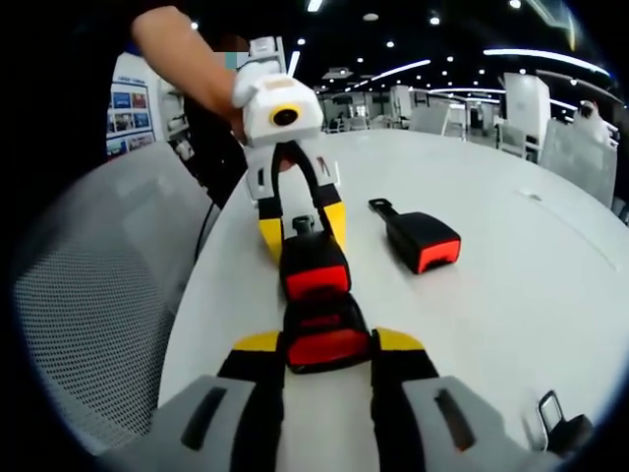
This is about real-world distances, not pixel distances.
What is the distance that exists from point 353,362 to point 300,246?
100 millimetres

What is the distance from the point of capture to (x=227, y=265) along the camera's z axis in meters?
0.209

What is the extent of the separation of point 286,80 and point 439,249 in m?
0.190

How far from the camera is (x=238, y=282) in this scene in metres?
0.184

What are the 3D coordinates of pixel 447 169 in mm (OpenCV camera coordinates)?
(308, -178, 417)

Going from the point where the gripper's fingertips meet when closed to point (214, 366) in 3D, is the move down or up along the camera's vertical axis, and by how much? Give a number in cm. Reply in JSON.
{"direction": "down", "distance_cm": 2.4}

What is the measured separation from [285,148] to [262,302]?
0.151m

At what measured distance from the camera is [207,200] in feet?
1.189

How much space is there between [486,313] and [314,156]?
209mm

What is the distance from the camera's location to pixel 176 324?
14.2 cm

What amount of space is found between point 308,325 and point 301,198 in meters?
0.270

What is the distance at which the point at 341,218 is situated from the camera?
0.653ft

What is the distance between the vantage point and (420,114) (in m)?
1.292

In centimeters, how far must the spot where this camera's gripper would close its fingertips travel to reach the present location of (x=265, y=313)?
5.4

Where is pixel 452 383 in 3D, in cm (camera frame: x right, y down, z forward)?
(4.7, 5.0, 5.0)

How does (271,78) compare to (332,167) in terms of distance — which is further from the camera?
(332,167)

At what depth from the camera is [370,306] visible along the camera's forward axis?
5.68 inches

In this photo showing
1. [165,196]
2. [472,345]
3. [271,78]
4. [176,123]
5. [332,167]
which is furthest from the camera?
[176,123]

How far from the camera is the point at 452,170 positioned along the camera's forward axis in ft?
1.347

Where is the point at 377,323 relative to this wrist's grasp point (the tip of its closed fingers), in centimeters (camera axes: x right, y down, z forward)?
(3.4, -0.7, 0.5)

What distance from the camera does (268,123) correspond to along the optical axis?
0.485ft

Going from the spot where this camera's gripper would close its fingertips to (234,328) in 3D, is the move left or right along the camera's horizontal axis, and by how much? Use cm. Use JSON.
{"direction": "left", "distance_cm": 7.0}

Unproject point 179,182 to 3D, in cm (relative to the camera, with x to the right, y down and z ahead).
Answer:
(-25.3, -10.7, 29.6)

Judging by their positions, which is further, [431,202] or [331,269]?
[431,202]

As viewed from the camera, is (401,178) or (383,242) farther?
(401,178)

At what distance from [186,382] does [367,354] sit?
0.410 ft

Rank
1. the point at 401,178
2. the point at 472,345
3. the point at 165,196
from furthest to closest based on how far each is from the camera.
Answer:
the point at 401,178, the point at 165,196, the point at 472,345
